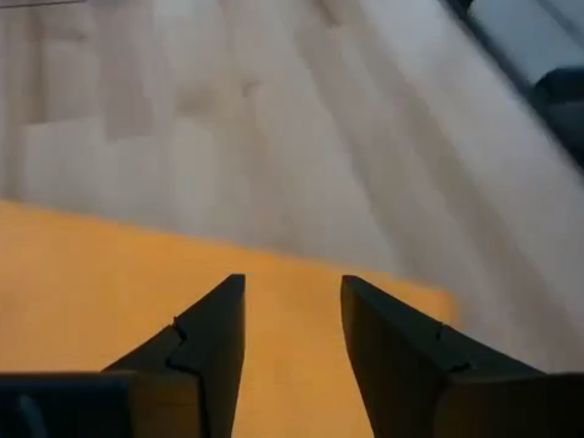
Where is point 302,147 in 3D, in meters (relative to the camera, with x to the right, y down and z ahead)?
(0.005, -0.041, 0.231)

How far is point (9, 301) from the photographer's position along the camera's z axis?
0.159m

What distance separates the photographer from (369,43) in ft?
0.962

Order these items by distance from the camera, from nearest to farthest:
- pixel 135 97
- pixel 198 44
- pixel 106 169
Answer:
pixel 106 169, pixel 135 97, pixel 198 44

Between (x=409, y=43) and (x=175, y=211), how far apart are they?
219 mm

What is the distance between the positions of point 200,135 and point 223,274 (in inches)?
3.42

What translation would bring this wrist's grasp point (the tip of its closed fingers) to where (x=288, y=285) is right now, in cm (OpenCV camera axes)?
(-0.2, 1.1, 7.6)

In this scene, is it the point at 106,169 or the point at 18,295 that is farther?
the point at 106,169

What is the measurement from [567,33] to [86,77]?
374 mm

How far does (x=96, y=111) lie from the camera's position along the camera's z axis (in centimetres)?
22.0

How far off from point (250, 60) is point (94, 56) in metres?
0.101

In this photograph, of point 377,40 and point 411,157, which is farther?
point 377,40

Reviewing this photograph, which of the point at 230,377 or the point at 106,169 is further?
the point at 106,169

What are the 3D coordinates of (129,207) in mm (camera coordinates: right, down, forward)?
(-82, -6, 193)

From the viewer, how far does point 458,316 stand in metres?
0.194

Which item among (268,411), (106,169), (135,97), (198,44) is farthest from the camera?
(198,44)

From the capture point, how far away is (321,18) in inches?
11.79

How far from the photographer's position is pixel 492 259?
0.214m

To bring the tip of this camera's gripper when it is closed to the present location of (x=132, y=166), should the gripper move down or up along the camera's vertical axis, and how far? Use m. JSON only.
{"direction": "up", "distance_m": 0.049}

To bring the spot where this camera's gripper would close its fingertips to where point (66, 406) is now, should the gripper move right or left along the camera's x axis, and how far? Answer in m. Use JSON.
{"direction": "left", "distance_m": 0.021}

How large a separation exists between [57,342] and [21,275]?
3.7cm

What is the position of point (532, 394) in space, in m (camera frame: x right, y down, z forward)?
(0.025, 0.019, 0.044)

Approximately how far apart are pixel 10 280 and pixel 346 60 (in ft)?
0.796

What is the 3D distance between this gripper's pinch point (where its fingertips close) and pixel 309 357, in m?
0.073

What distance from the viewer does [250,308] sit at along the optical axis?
0.177 meters

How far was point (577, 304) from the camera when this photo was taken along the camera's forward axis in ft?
0.686

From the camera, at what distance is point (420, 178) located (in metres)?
0.235
